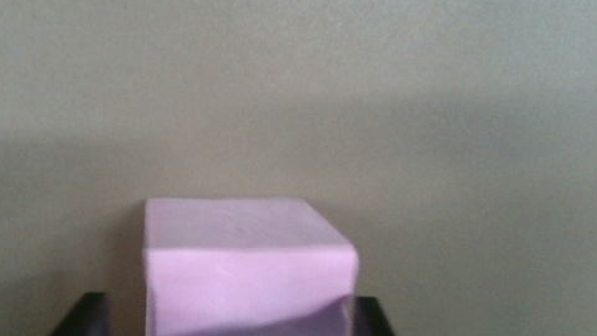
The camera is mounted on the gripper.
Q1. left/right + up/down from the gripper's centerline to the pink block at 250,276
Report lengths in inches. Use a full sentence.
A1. To point right at the pink block at 250,276, I need to shift 0 inches to the right and 1 inch up.

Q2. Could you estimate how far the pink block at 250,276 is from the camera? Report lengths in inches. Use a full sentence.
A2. The camera is separated from the pink block at 250,276 by 6 inches.

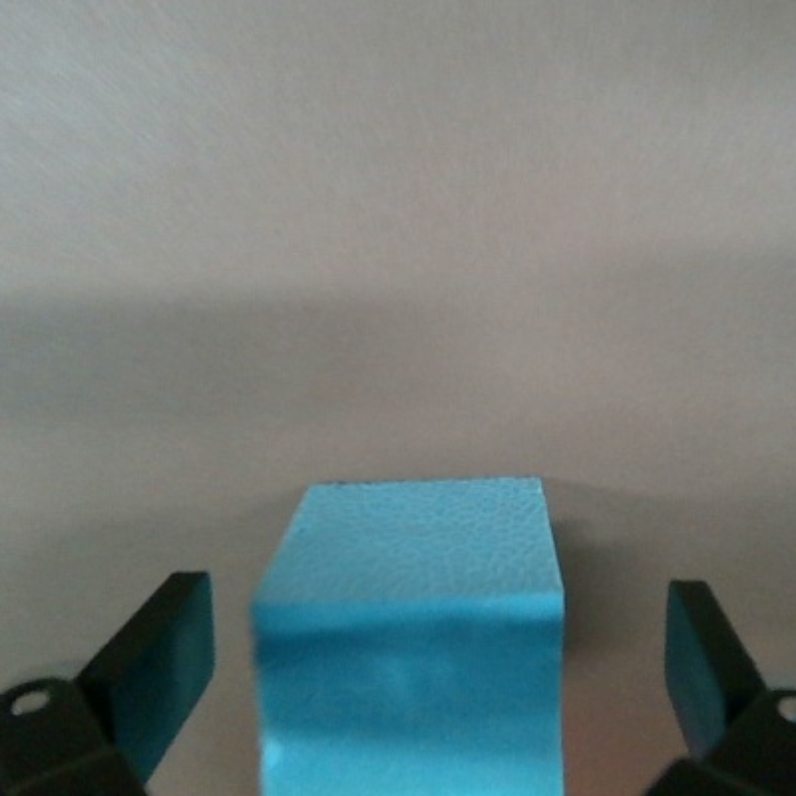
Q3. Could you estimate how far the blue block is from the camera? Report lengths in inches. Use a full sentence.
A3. The camera is separated from the blue block by 6 inches.

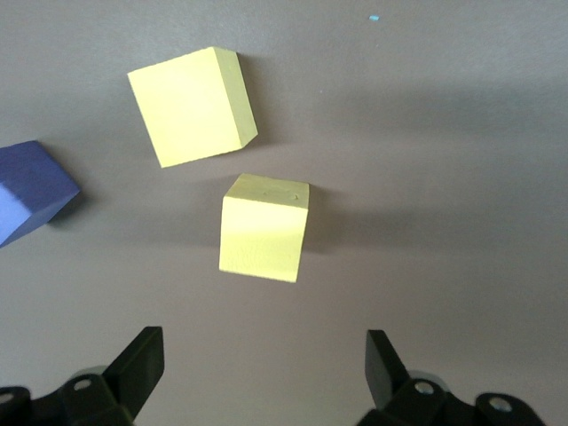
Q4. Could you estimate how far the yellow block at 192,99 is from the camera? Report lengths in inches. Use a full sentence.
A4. The camera is separated from the yellow block at 192,99 by 9 inches.

